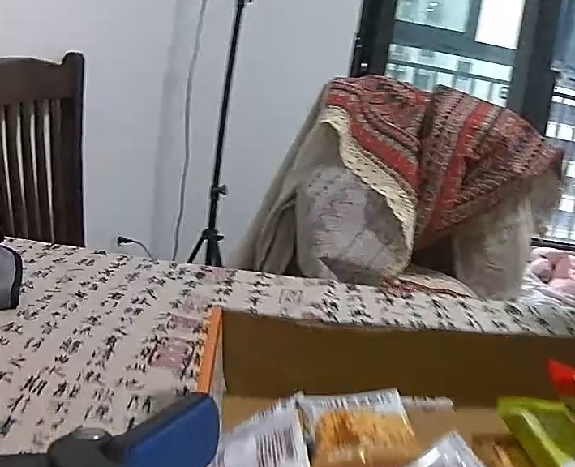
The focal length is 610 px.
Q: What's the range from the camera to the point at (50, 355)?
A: 46.7 cm.
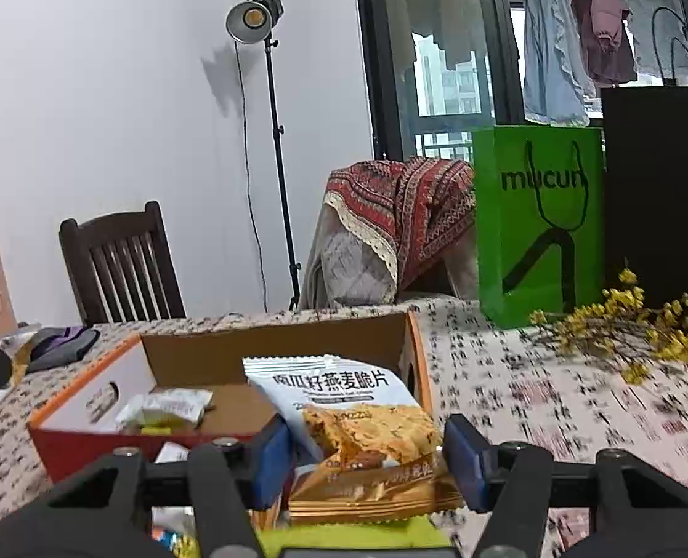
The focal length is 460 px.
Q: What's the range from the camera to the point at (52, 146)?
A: 90.6 cm.
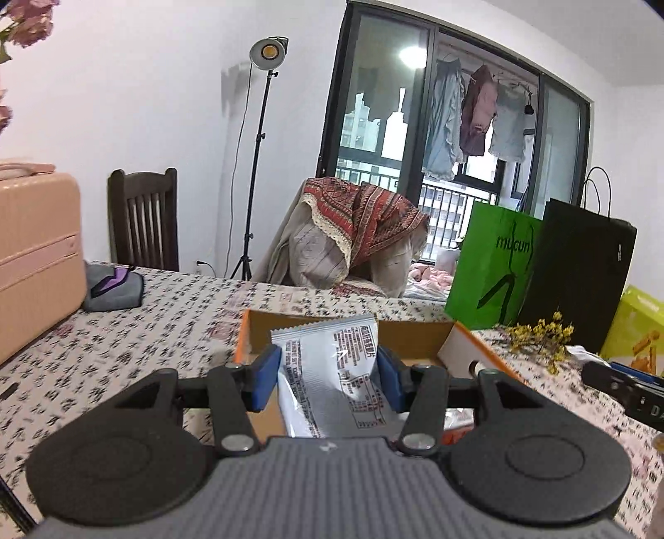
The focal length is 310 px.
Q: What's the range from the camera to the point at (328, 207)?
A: 118.3 cm.
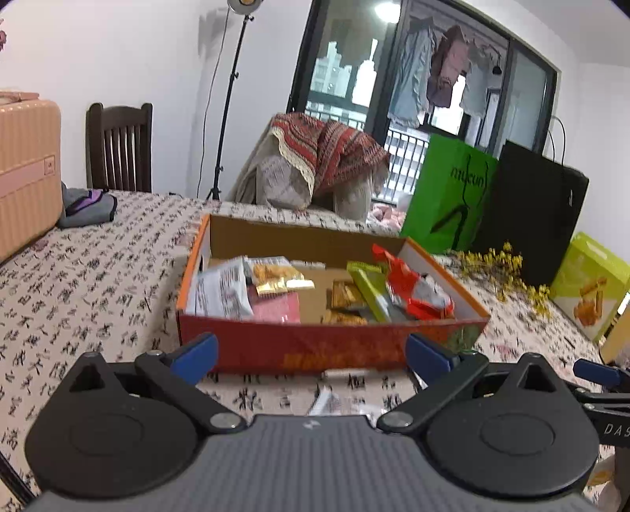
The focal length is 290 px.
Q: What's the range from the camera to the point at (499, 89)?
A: 219.5 cm.
